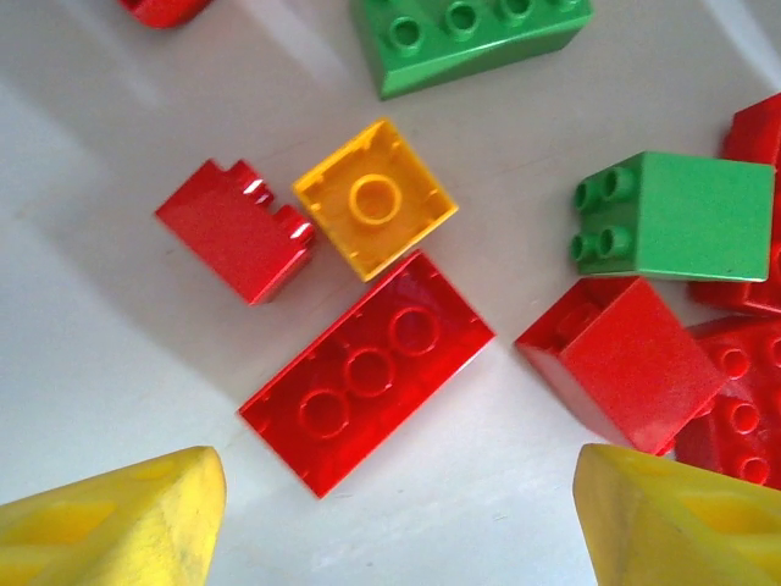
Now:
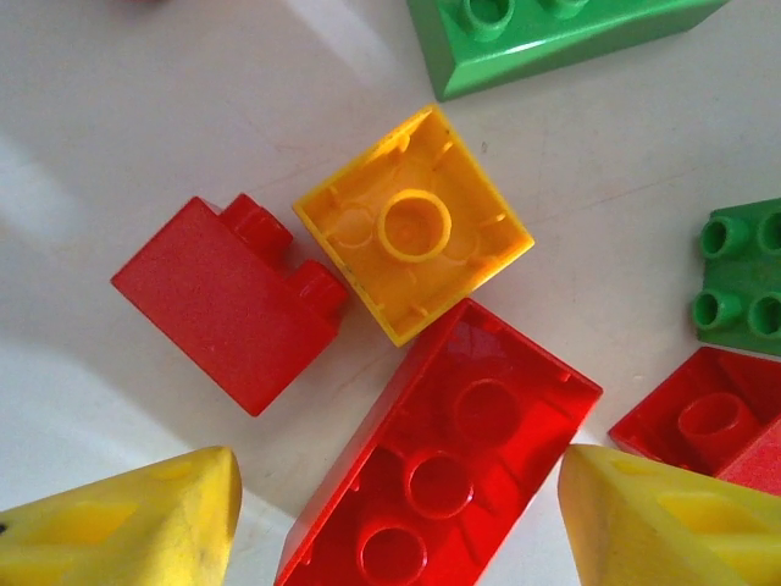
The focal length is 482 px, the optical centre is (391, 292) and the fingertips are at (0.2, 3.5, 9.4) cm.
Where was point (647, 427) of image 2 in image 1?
[540, 335]
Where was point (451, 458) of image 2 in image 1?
[382, 355]
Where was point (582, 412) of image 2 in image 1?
[486, 328]
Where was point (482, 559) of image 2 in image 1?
[390, 429]
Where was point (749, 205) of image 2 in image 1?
[602, 170]
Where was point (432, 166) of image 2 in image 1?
[387, 159]
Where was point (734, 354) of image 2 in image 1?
[597, 280]
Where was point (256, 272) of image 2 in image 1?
[252, 211]
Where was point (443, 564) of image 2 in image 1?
[360, 428]
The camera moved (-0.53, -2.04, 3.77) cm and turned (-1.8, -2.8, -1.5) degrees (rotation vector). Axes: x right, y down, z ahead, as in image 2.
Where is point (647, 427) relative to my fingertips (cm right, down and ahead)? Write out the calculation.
Same point in image 1: (540, 335)
Lens distortion: small
With the camera's turn undone = (540, 335) rotated by (1.8, 2.8, 1.5) degrees = (565, 325)
Disparity in y = 325 - 427 = -102 px
Pixels from centre = 325 - 292 = 33 px
Depth = (focal length × move down - pixels from centre × move ahead) / disparity = (482 × (-2.04) - 33 × 3.77) / (-102) = (-983.28 - 124.41) / (-102) = -1107.69 / (-102) = 10.9 cm
Right of the camera = (x - centre x) × depth / focal length = (647 - 391) × 10.9 / 482 = 5.8 cm
Down from the camera = (y - centre y) × depth / focal length = (427 - 292) × 10.9 / 482 = 3.1 cm
From the fingertips = (right, down, depth) - fingertips = (5.8, 3.1, 10.9) - (0.2, 3.5, 9.4) = (5.6, -0.4, 1.5) cm
Would the fingertips close on that exact spot? no
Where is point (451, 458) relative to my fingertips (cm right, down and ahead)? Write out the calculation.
Same point in image 1: (382, 355)
Lens distortion: small
With the camera's turn undone = (382, 355) rotated by (1.8, 2.8, 1.5) degrees = (404, 340)
Disparity in y = 340 - 458 = -118 px
Pixels from centre = 340 - 292 = 48 px
Depth = (focal length × move down - pixels from centre × move ahead) / disparity = (482 × (-2.04) - 48 × 3.77) / (-118) = (-983.28 - 180.96) / (-118) = -1164.24 / (-118) = 9.9 cm
Right of the camera = (x - centre x) × depth / focal length = (451 - 391) × 9.9 / 482 = 1.2 cm
Down from the camera = (y - centre y) × depth / focal length = (458 - 292) × 9.9 / 482 = 3.4 cm
From the fingertips = (right, down, depth) - fingertips = (1.2, 3.4, 9.9) - (0.2, 3.5, 9.4) = (1.0, -0.1, 0.5) cm
Would the fingertips close on that exact spot? yes
